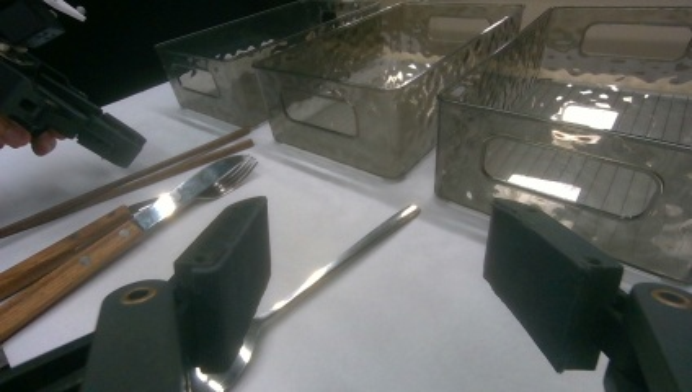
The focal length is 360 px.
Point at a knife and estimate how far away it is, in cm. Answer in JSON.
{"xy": [30, 302], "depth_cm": 20.8}
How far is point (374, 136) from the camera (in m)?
0.265
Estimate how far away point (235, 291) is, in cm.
7.5
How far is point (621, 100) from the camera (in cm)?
35.0
